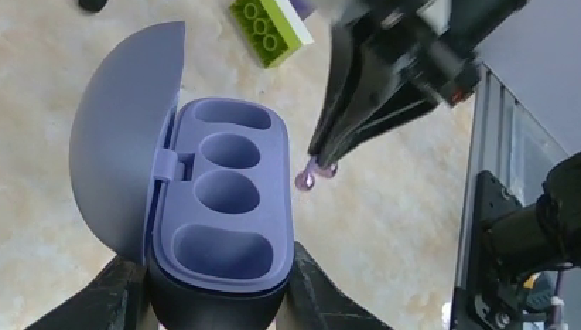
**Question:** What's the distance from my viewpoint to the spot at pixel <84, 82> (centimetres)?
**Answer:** Close to 38.3 centimetres.

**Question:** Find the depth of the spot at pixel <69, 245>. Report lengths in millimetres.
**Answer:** It's roughly 326 millimetres from the lens.

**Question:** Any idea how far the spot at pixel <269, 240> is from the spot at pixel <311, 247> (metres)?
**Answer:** 0.352 metres or so.

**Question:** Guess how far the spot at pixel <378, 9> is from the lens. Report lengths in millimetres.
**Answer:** I'd estimate 250 millimetres.

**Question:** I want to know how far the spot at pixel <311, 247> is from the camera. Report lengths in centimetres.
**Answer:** Roughly 46.3 centimetres from the viewpoint.

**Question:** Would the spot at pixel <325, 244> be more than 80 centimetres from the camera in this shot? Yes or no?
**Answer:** no

